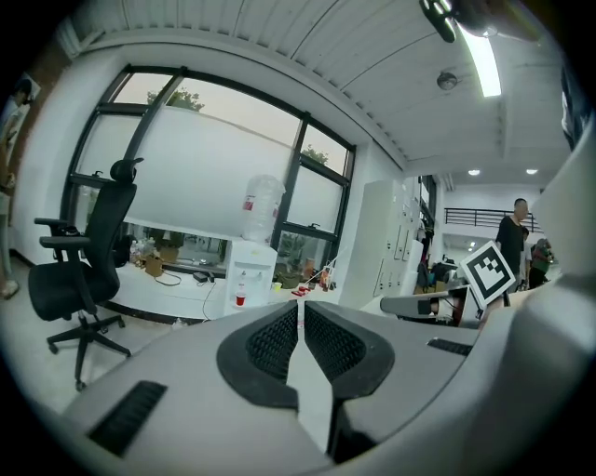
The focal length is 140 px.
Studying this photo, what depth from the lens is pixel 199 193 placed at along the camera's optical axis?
3.868 feet

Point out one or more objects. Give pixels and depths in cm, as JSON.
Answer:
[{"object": "small red cup", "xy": [241, 300], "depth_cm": 83.6}]

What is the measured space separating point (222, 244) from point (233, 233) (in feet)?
0.634

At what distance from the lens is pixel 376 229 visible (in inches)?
59.61

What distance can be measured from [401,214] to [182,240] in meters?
2.535

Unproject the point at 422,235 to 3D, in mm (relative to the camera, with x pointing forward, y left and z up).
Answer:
(2370, -2546, 14)

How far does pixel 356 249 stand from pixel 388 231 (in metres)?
0.463

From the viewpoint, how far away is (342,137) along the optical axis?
6.290ft

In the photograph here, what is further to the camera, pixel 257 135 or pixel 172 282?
pixel 257 135

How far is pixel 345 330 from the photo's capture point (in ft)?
0.218

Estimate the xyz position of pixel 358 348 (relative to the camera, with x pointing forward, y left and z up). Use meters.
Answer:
(0.057, -0.029, -0.056)

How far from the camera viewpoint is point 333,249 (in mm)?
2013

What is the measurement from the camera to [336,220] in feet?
6.594

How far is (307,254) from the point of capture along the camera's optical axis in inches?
75.55

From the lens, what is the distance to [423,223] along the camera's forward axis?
237.3cm

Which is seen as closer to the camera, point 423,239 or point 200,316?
point 200,316

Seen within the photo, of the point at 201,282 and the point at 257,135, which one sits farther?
the point at 257,135

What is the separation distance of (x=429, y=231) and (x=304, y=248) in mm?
2834
